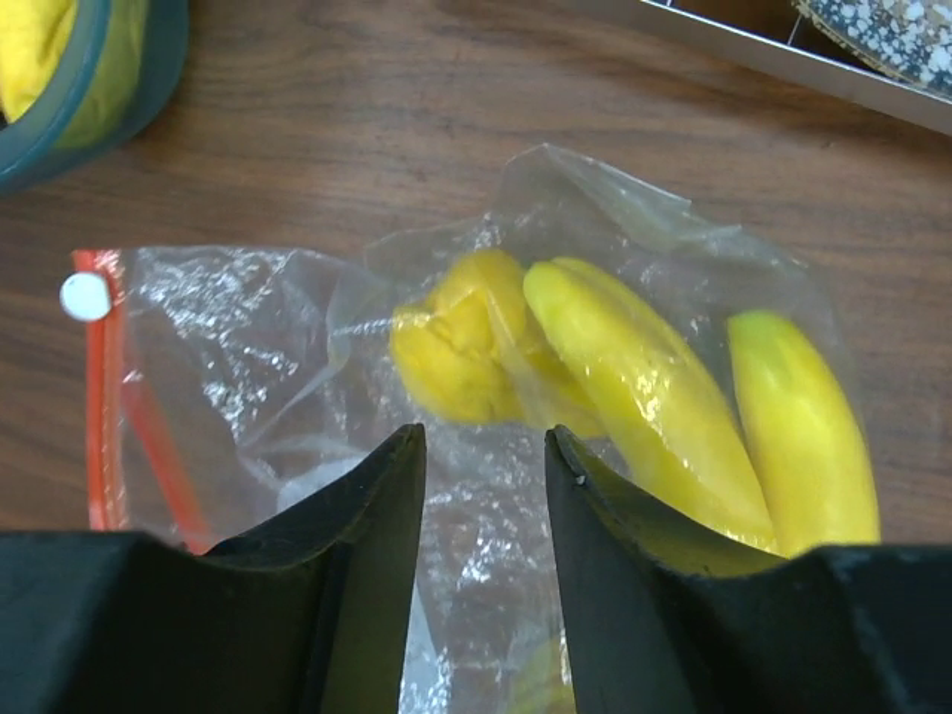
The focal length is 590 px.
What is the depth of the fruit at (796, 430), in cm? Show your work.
Actual size ≈ 3.4 cm
Opposite edges: (748, 442), (854, 416)
Size in the image = √((854 − 748)² + (442 − 416)²) = 109 px
Distance = focal length × actual size / size in the image = 590 × 3.4 / 109 = 18.4 cm
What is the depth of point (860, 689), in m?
0.030
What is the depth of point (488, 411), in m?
0.202
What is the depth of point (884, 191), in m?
0.203
